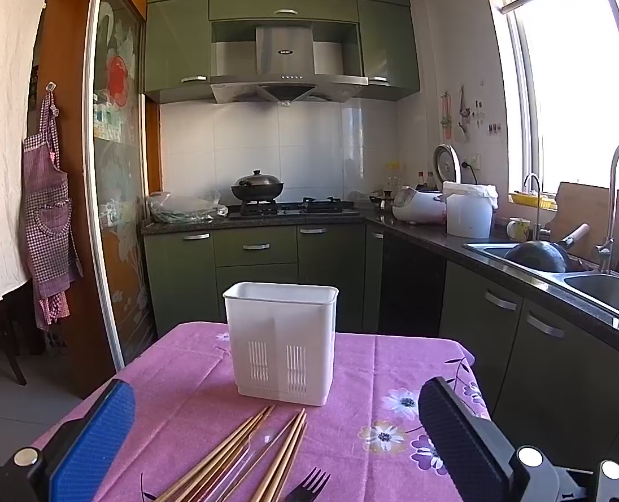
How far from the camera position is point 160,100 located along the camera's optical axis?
80.99 inches

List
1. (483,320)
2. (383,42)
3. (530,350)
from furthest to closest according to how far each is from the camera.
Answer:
(383,42) → (483,320) → (530,350)

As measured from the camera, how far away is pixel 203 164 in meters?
2.30

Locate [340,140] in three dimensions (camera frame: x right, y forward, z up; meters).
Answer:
(0.234, 2.445, 0.808)

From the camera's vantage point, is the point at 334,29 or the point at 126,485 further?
the point at 334,29

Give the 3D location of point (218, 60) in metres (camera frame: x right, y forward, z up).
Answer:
(-0.600, 2.156, 1.376)

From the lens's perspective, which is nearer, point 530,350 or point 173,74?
point 530,350

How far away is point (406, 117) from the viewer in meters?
2.34

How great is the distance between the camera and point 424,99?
207.6 centimetres

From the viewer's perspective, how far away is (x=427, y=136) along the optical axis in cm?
210.2

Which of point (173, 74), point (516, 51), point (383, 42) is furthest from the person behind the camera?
point (383, 42)

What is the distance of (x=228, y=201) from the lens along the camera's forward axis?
237.1cm

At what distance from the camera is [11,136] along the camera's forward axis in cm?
96.0

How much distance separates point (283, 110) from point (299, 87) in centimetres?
36.7

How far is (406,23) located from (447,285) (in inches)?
73.87

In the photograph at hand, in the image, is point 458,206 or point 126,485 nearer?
point 126,485

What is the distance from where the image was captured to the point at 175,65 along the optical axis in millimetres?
1791

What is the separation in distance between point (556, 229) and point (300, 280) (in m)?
1.39

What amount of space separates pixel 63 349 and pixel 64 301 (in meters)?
0.92

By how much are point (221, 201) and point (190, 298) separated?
763 millimetres

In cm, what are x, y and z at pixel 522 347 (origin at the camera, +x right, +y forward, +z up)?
(55.2, 74.4, -22.6)

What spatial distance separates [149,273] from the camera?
1.85m

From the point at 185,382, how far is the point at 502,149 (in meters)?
1.71
